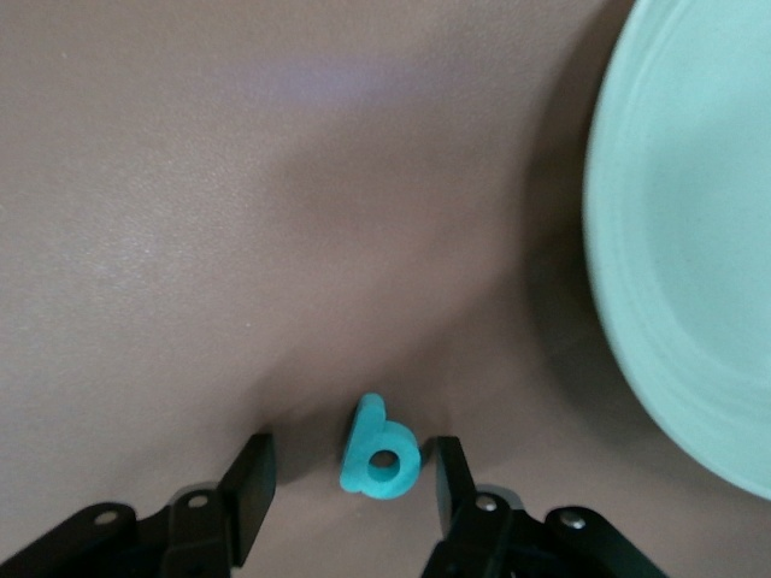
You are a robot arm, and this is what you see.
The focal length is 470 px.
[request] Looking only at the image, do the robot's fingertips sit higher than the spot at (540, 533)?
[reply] Yes.
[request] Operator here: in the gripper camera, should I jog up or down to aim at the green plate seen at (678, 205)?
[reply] Move up in the image.
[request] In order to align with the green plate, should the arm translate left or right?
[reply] Right, no doubt.
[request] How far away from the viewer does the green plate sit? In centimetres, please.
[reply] That's 13.7 centimetres.
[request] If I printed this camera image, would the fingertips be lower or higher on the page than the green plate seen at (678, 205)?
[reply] In the camera image, the fingertips appear lower than the green plate seen at (678, 205).
